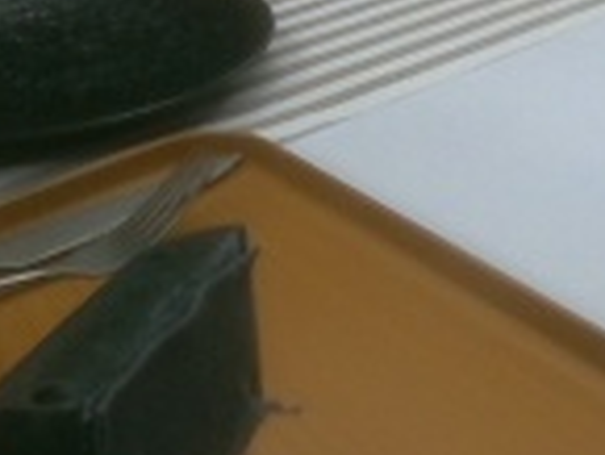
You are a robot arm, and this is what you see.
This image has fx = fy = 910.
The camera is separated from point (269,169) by 38 cm.
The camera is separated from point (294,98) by 44 cm.
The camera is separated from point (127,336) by 8 cm.
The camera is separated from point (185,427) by 8 cm.
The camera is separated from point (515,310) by 29 cm.
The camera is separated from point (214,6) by 50 cm.
